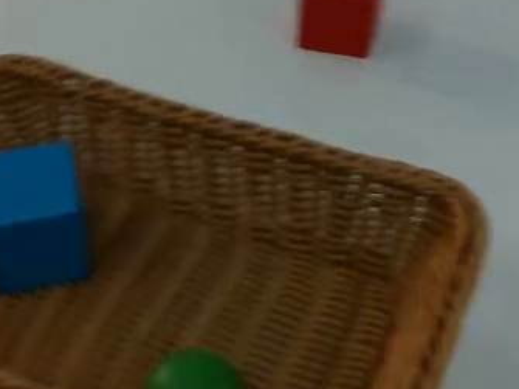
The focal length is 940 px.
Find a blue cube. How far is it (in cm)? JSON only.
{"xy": [27, 211], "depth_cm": 44.7}
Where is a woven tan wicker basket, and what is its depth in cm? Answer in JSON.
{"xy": [305, 259], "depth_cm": 49.4}
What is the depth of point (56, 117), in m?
0.52
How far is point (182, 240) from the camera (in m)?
0.51
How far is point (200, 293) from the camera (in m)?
0.48
